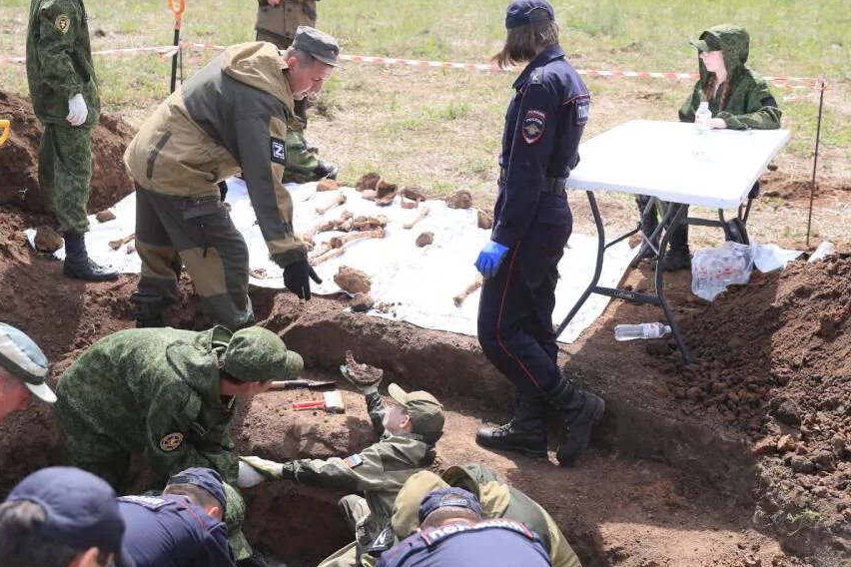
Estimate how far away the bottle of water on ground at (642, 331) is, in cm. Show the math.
Edge pixels: (613, 333), (671, 330)
Physical size ≈ 32.9 cm
Size in the image = √((671 − 613)² + (333 − 330)²) = 58 px
Focal length ≈ 980 px
Distance = focal length × physical size / size in the image = 980 × 32.9 / 58 = 555.9 cm
